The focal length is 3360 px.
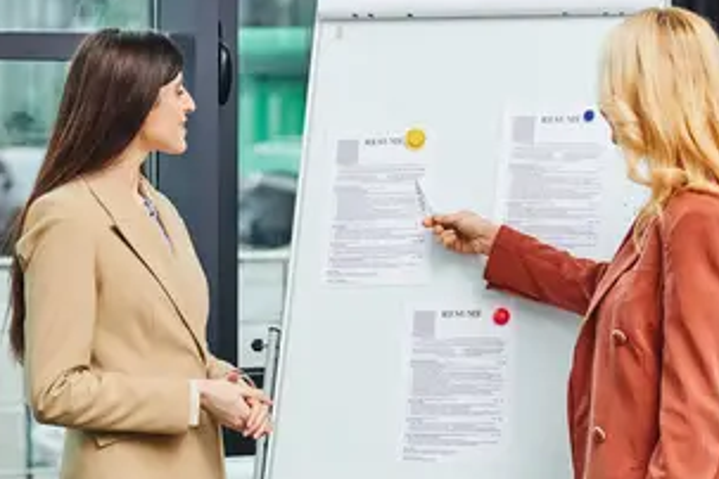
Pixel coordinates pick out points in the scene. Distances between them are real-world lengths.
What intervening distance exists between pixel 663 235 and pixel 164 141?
0.99 m

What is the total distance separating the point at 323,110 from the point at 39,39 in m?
0.63

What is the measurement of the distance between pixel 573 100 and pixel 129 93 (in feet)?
2.62

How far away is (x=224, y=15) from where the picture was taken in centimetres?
617

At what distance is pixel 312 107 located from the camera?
5692 mm

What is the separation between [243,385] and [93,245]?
42cm

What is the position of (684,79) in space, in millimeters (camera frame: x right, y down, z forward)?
(435, -214, 4516)

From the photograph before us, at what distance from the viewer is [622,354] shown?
4.55 metres

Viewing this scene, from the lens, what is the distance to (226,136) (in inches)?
243

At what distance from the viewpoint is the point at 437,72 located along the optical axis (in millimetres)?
5623

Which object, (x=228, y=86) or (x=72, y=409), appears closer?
(x=72, y=409)

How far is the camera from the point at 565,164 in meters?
5.48

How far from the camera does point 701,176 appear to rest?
4.50m

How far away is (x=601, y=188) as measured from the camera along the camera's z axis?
5.44m

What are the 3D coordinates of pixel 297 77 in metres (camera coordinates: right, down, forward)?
(-0.12, -0.31, 6.46)

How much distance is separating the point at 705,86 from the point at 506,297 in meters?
1.00

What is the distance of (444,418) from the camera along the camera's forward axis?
547 cm

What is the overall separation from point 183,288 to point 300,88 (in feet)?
4.17

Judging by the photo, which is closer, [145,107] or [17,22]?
[145,107]

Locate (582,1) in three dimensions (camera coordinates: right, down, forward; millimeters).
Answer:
(368, -393, 5566)

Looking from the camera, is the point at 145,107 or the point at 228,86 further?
the point at 228,86
